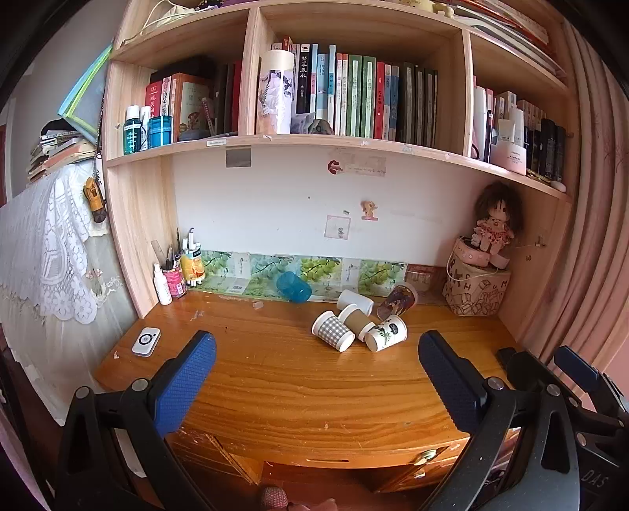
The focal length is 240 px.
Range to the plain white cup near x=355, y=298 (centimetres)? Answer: About 64.4 cm.
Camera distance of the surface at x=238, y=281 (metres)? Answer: About 0.788 m.
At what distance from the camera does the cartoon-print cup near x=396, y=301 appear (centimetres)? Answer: About 61.9 cm.
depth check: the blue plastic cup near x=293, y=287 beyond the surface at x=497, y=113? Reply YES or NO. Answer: YES.
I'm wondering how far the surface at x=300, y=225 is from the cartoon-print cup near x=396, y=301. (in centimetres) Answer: About 35.4 cm.
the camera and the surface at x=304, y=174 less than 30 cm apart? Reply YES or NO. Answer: NO.
